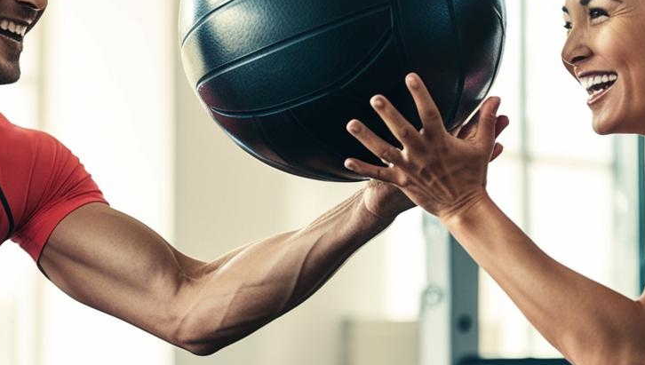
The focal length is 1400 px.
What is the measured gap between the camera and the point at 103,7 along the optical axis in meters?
5.48

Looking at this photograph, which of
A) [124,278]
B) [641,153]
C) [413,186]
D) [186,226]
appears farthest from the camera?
[186,226]

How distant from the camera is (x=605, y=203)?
17.8 feet

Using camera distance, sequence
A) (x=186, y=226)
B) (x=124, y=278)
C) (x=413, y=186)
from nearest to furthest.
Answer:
(x=413, y=186)
(x=124, y=278)
(x=186, y=226)

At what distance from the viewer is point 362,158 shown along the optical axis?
1832mm

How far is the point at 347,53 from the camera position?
1733mm

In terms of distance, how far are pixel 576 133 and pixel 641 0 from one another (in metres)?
3.43

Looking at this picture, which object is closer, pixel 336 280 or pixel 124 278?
pixel 124 278

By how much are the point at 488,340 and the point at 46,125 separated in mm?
1988

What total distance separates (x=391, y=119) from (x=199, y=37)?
312 millimetres

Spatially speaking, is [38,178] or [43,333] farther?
[43,333]

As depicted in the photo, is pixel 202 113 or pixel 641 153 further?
pixel 202 113

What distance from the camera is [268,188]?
18.0 feet

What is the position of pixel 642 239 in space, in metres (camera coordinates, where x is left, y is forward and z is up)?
(-0.82, 3.62, -0.14)

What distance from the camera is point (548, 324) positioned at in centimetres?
168

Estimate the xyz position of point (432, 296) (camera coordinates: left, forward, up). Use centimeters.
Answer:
(-27, 341, -27)

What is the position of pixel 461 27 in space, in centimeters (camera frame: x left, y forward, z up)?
(-18, 179, 20)

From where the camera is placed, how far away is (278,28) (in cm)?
176

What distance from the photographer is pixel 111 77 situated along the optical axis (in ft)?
17.8

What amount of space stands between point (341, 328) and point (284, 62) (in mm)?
4057

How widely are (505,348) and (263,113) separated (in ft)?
13.2

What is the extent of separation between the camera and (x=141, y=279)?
7.39 ft

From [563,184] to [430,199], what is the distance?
12.4 feet
